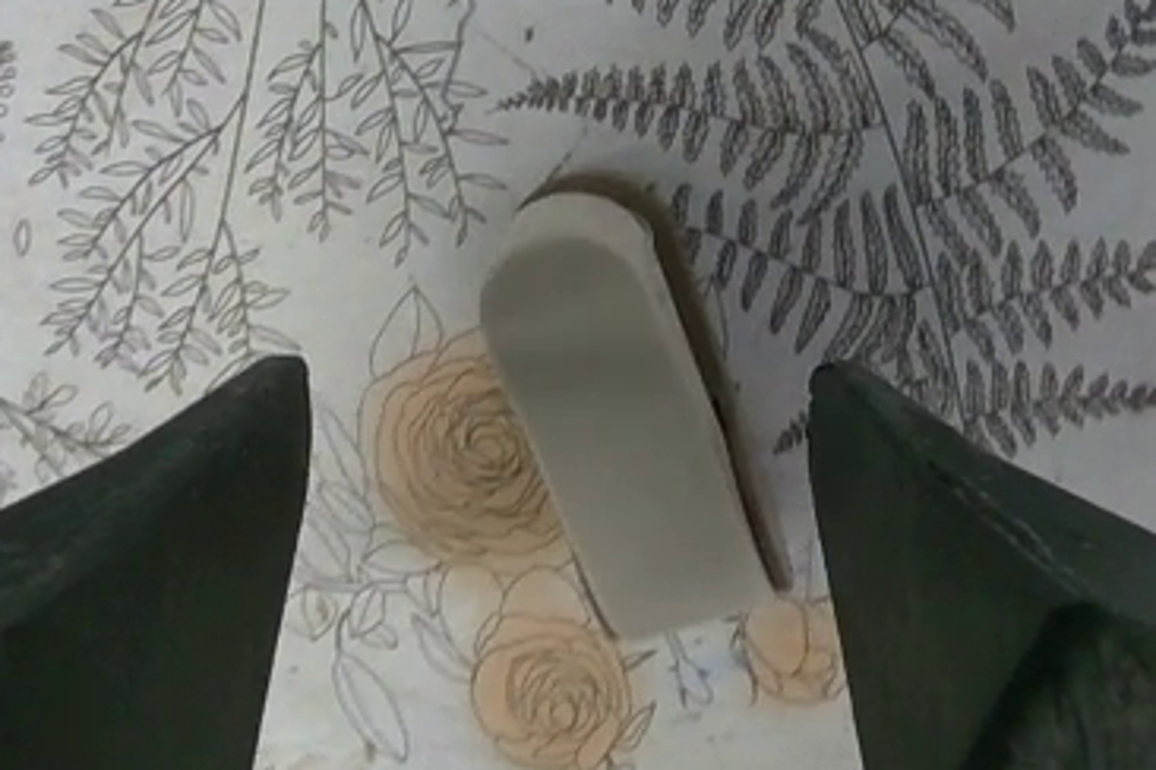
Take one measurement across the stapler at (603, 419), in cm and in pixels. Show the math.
Physical size: about 2.5 cm
Opposite edges: (530, 447), (708, 380)
Size in pixels = sqrt((708 - 530)^2 + (447 - 380)^2) = 190 px
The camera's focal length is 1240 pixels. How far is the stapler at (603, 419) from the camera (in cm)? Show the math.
Distance from the camera = focal length * physical size / size in pixels = 1240 * 2.5 / 190 = 16.3 cm
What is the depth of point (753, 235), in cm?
18.7
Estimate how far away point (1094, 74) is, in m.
0.178
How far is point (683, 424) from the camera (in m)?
0.158
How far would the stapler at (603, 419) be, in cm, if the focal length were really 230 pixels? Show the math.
Distance from the camera = focal length * physical size / size in pixels = 230 * 2.5 / 190 = 3.0 cm
